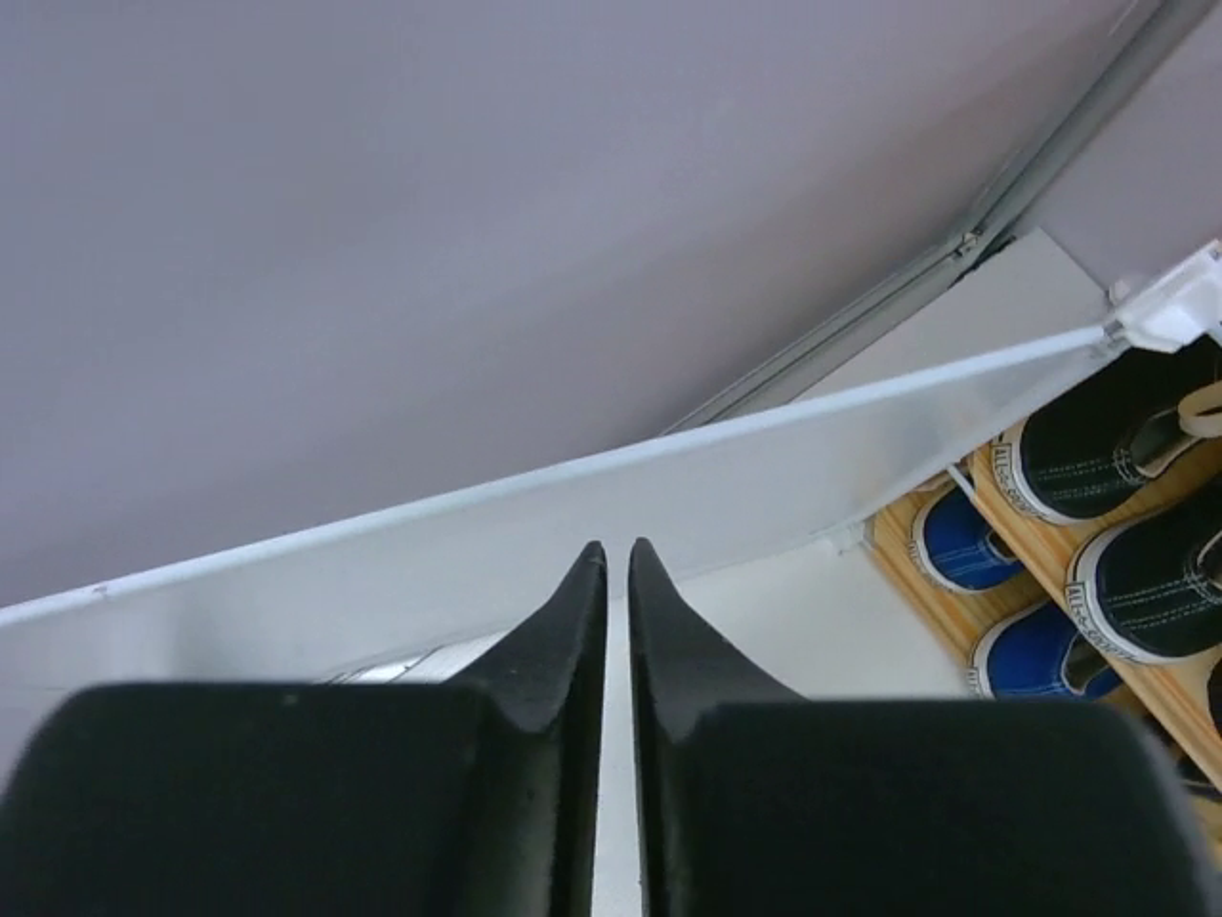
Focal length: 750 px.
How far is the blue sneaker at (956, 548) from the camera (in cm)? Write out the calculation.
Physical size ≈ 6.3 cm
Edges: (922, 506), (987, 587)
Apparent size = √((987 − 922)² + (587 − 506)²) = 104 px
Distance from the camera = focal length × physical size / apparent size = 750 × 6.3 / 104 = 45.4 cm
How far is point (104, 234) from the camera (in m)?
0.14
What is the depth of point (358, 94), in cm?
15.3
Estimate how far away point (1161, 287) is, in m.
0.21
